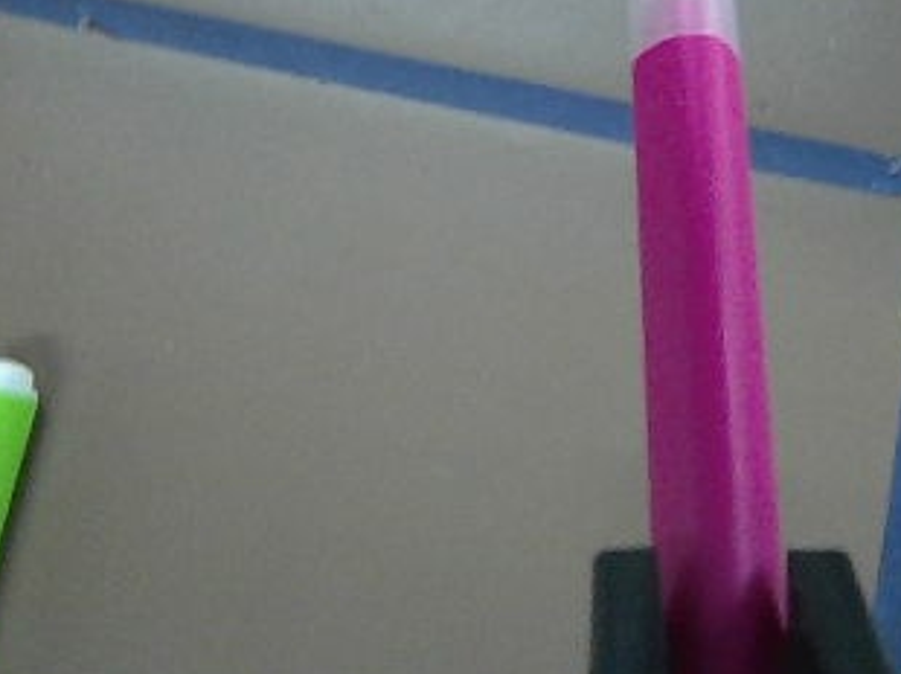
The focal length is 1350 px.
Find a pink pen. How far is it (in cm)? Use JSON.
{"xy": [716, 530], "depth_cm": 14.7}
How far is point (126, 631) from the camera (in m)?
0.276
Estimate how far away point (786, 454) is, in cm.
28.8
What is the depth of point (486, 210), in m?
0.304
